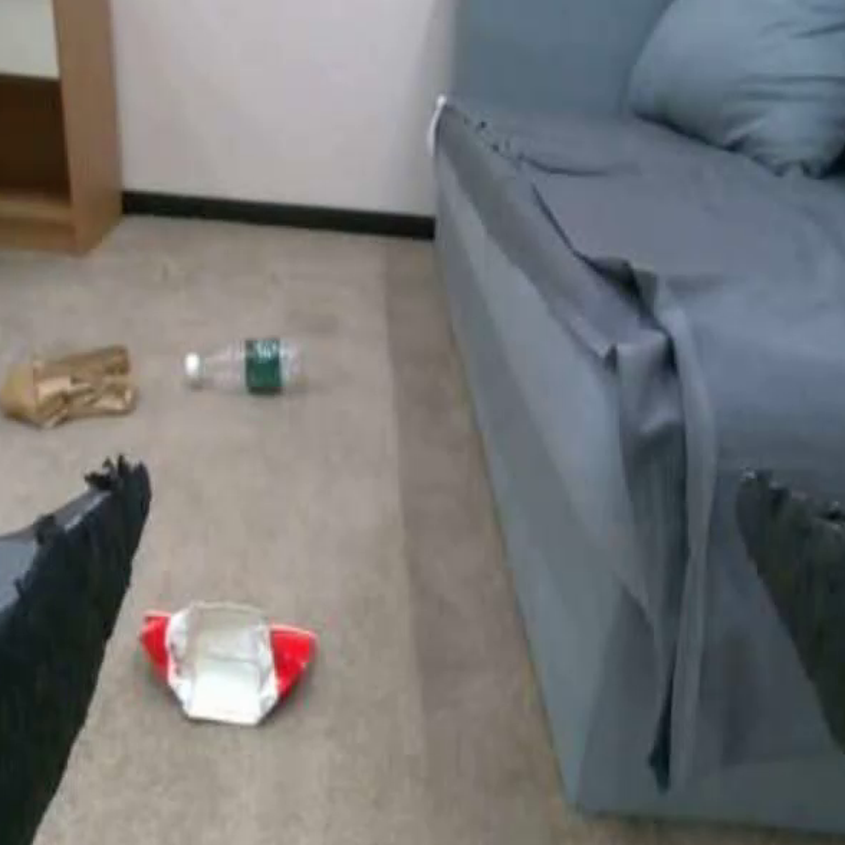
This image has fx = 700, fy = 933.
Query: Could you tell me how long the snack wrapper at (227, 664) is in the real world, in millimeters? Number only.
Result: 138
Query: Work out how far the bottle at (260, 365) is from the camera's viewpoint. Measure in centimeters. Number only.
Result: 107.5
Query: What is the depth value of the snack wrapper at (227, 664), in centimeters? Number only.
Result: 61.4
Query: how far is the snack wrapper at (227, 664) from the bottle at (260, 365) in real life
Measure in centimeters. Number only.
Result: 53.2
